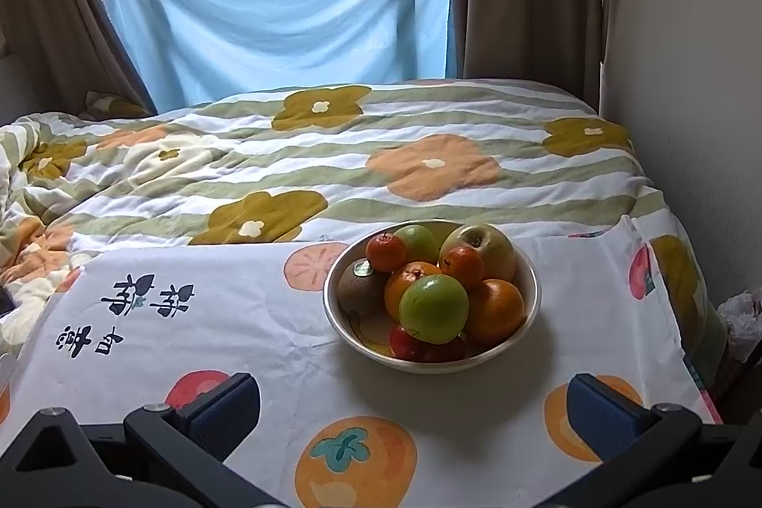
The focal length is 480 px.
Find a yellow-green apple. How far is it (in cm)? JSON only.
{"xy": [484, 250], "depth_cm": 42.9}
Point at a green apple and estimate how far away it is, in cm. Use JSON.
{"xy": [434, 308], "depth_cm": 36.5}
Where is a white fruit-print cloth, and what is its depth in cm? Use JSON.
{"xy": [274, 345], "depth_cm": 43.4}
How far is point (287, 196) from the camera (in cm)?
96.4
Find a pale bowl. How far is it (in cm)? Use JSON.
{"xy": [480, 354], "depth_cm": 37.0}
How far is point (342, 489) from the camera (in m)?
0.322
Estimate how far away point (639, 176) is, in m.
0.910
